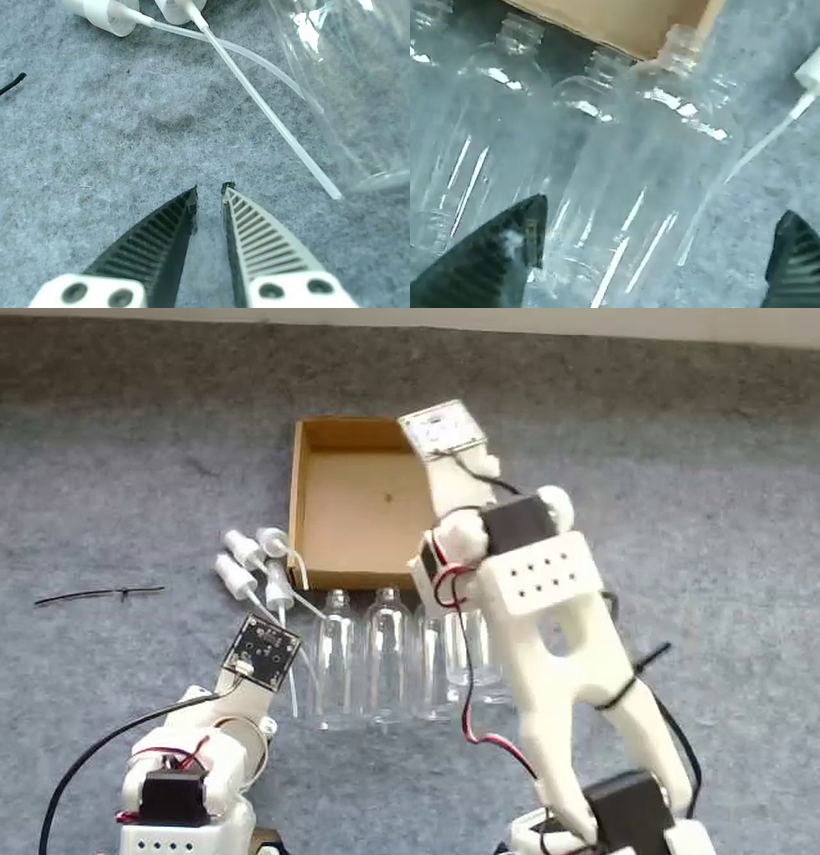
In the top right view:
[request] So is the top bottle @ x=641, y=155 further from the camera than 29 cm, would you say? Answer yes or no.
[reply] no
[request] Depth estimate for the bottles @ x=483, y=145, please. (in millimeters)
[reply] 222 mm
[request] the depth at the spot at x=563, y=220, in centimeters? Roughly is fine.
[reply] 23 cm
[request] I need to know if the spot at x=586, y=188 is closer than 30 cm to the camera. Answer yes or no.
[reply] yes
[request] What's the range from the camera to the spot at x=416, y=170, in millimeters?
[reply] 223 mm
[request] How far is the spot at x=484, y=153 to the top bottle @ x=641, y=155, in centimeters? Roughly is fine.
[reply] 8 cm
